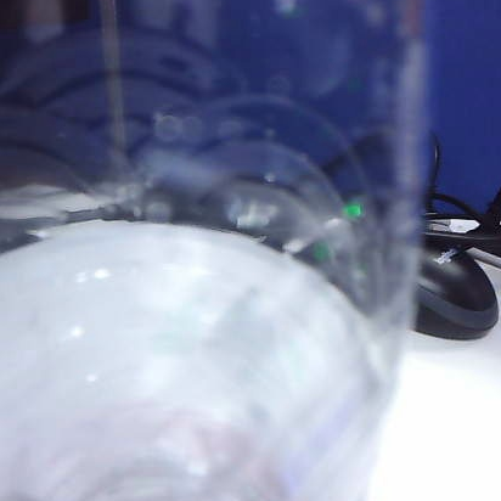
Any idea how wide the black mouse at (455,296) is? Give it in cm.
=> 3.9 centimetres
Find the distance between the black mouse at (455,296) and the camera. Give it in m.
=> 0.266 metres
